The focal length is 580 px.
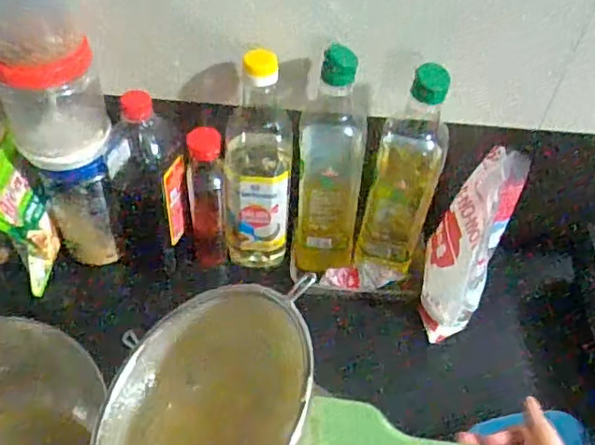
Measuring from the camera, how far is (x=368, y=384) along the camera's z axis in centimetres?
70.2

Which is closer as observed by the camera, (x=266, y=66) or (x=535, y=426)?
(x=535, y=426)

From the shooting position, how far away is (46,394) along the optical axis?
27.09 inches

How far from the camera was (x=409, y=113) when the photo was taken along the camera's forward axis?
58.3 centimetres

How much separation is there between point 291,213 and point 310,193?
0.124 ft

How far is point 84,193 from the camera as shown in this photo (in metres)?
0.641

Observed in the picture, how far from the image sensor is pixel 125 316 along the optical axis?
0.741 m

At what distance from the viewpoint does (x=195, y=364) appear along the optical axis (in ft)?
1.444

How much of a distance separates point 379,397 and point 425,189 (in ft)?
0.849

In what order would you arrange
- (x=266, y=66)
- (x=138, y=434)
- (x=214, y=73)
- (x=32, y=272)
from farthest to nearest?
(x=32, y=272), (x=214, y=73), (x=266, y=66), (x=138, y=434)

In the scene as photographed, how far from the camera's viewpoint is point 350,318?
0.711 metres

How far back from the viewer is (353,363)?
0.707 meters

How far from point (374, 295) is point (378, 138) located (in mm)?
194

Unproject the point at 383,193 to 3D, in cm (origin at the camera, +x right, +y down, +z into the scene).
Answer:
(9.7, -3.3, 66.0)

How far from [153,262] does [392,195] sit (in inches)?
12.34

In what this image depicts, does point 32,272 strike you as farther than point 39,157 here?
Yes

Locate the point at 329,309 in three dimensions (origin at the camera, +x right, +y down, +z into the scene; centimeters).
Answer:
(4.0, 10.8, 71.4)

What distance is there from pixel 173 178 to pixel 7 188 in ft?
0.588

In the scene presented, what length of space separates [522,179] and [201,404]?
1.439ft

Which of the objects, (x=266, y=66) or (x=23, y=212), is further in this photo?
(x=23, y=212)

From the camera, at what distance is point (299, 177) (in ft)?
2.205

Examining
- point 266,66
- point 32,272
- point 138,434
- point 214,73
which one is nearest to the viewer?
point 138,434

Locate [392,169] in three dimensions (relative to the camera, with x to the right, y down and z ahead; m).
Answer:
(0.106, -0.059, 0.649)
